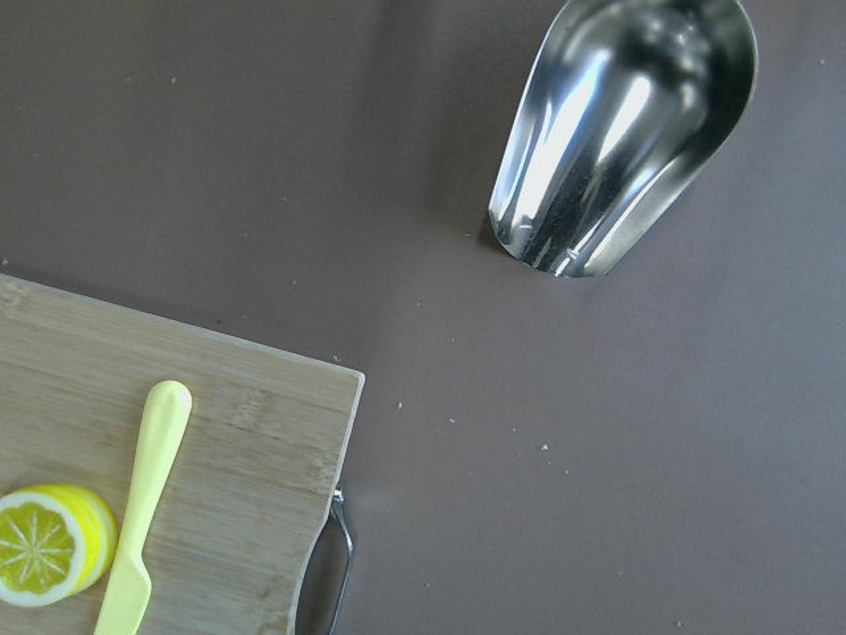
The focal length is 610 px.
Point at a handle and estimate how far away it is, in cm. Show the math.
Pixel: (168, 400)
Opposite edges: (128, 551), (174, 382)
Size in the image = √((174 − 128)² + (551 − 382)²) = 175 px
Real size ≈ 9.2 cm
Depth = focal length × real size / size in the image = 610 × 9.2 / 175 = 32.1 cm
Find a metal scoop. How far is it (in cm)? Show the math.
Pixel: (639, 86)
Opposite edges: (523, 93), (707, 160)
Size in the image = √((707 − 523)² + (160 − 93)²) = 196 px
Real size ≈ 9.3 cm
Depth = focal length × real size / size in the image = 610 × 9.3 / 196 = 28.9 cm
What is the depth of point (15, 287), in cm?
31.6
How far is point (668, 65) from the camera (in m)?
0.293
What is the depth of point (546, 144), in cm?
30.1
